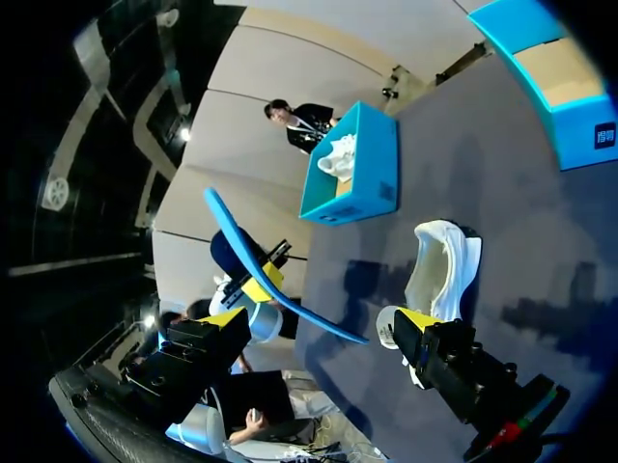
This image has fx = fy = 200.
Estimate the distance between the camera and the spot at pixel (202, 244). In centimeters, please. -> Roughly 144.8 cm.
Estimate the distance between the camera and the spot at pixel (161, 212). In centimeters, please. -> Roughly 132.1 cm.
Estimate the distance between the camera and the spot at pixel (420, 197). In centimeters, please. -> Roughly 42.2 cm.
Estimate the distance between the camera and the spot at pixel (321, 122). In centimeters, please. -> Roughly 155.8 cm.
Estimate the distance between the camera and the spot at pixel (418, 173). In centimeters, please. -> Roughly 43.6 cm.
